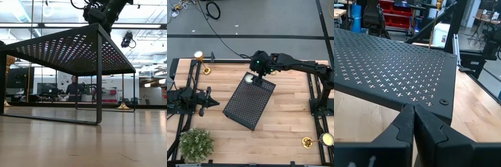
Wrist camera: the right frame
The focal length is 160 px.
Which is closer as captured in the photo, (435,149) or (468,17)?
(435,149)

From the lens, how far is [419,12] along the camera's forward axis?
3.869 meters

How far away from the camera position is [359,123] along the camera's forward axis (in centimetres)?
29.3

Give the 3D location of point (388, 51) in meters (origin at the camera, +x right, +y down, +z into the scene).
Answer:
(-0.049, -0.053, 0.261)

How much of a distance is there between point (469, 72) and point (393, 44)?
1.427ft

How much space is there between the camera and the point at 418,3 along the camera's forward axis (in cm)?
371.1

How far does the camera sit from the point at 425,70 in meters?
0.218

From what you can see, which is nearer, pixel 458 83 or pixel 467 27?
pixel 458 83

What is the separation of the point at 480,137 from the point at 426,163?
292 mm

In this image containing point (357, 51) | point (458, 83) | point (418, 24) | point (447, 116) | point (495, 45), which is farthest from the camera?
point (418, 24)

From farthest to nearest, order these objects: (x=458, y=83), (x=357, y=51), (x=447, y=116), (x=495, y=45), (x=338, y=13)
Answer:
(x=338, y=13) > (x=495, y=45) > (x=458, y=83) > (x=357, y=51) > (x=447, y=116)

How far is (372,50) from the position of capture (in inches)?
9.99

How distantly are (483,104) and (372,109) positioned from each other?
1.002 ft

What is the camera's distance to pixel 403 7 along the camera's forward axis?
3.812 meters

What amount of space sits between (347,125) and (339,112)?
0.043m

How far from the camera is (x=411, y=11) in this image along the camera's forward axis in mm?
3852

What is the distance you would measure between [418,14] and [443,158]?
13.789 feet

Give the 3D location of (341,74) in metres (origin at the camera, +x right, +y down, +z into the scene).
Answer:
(-0.088, -0.011, 0.172)

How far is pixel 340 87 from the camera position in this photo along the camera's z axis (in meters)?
0.156

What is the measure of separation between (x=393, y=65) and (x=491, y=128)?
0.901ft

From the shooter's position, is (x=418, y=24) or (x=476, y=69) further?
(x=418, y=24)

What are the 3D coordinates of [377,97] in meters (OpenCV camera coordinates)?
(-0.040, 0.014, 0.150)

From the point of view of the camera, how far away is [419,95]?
0.161 m
